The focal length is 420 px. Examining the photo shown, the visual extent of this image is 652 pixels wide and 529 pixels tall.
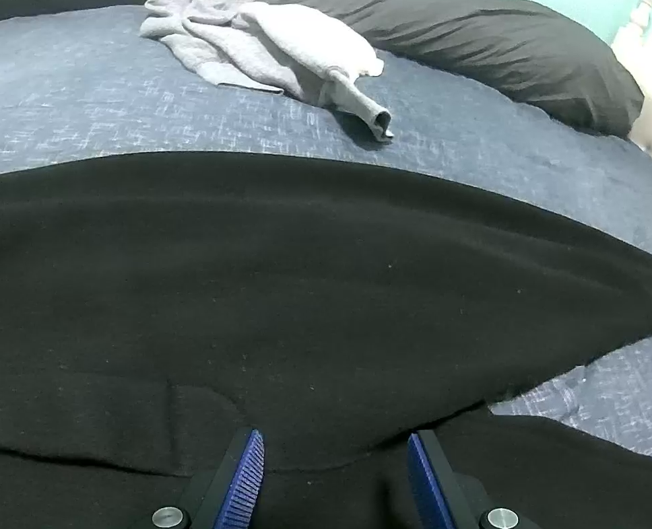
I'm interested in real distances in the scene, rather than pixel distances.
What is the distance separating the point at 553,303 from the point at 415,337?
0.437 feet

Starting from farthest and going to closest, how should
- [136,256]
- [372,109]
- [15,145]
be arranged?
[372,109] > [15,145] > [136,256]

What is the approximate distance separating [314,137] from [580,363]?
0.946ft

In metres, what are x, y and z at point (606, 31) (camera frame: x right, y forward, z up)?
(0.874, 0.942, 0.792)

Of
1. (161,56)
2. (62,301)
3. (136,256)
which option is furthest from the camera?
(161,56)

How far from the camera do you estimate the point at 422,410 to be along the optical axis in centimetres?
16.2

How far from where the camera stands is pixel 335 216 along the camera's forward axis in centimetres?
23.3

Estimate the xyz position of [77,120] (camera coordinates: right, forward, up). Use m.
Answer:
(-0.204, 0.285, 0.128)

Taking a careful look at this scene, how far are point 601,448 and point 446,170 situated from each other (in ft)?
1.00

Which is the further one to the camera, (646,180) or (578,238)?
(646,180)

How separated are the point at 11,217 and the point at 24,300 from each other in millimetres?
51

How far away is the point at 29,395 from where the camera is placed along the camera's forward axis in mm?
113

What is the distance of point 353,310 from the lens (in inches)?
7.49

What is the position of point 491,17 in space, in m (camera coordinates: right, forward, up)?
(0.347, 0.729, 0.551)

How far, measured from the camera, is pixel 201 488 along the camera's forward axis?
0.263 feet

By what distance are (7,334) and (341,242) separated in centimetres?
16.8

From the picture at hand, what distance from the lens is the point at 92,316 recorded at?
0.15 metres

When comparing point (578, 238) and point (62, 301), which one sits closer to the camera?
point (62, 301)

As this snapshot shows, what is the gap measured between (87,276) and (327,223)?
0.418ft

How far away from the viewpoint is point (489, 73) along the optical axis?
2.526 ft

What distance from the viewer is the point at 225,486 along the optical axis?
0.267 ft

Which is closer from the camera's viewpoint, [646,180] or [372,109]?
[372,109]

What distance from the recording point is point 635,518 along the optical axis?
5.88 inches
